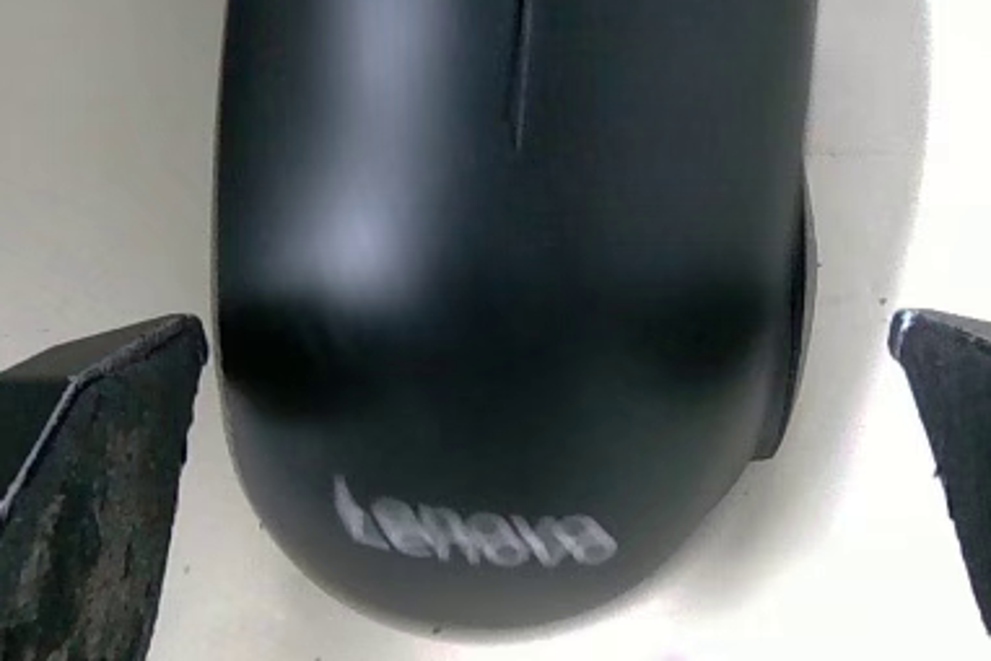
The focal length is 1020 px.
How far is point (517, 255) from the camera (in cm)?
9.2
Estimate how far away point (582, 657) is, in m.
0.124
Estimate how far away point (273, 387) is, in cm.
10.2
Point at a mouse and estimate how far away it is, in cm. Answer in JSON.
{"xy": [517, 234], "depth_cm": 9.2}
